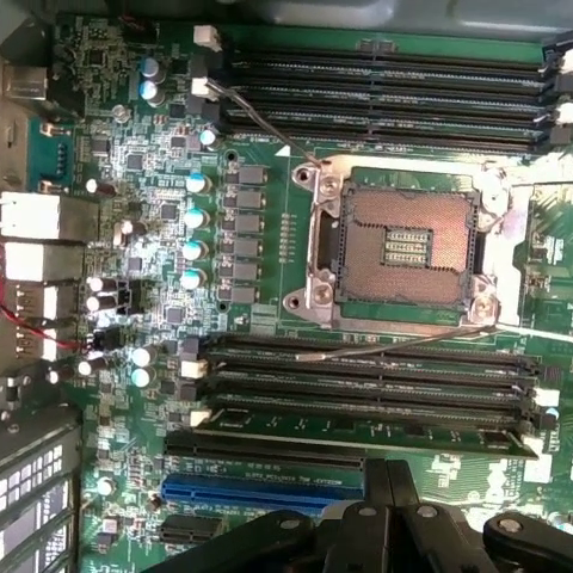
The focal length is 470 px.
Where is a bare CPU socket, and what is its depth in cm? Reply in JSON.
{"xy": [400, 245], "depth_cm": 20.7}
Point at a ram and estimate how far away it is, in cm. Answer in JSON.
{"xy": [322, 426], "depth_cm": 19.6}
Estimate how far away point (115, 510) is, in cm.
22.0
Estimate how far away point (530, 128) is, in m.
0.199
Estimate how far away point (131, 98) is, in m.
0.207
